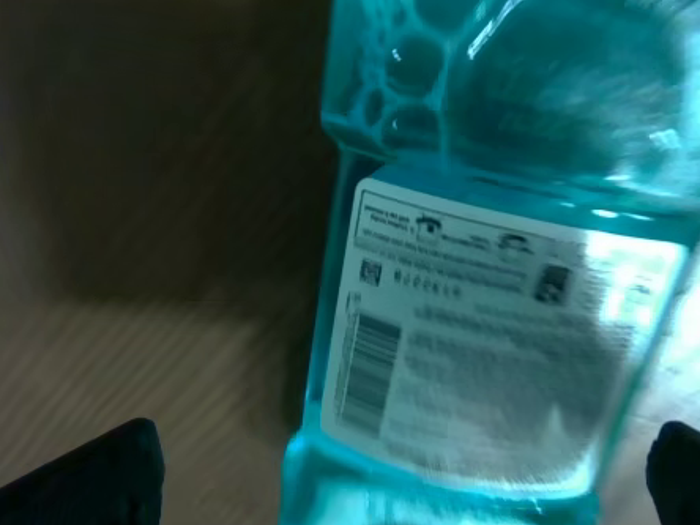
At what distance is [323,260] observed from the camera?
5.05 inches

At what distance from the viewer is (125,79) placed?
12.2cm

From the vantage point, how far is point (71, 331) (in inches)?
5.85

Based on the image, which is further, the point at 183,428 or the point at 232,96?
the point at 183,428

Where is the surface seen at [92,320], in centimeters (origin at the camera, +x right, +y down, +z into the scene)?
(-7.0, 1.6, 14.6)

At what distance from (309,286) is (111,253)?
5.2 centimetres

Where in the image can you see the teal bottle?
(500, 325)

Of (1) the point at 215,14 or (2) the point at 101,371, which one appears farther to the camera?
(2) the point at 101,371

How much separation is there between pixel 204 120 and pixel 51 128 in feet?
0.125

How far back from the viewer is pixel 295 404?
0.475 feet

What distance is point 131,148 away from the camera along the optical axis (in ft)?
0.418

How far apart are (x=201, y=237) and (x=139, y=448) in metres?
0.054

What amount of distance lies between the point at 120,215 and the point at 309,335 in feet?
0.184

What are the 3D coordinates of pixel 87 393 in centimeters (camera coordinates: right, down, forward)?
(-7.5, 3.8, 15.5)

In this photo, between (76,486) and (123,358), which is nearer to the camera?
(76,486)

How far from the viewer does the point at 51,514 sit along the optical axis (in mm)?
74

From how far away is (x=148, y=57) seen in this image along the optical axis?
11.9 centimetres

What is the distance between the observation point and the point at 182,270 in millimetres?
136
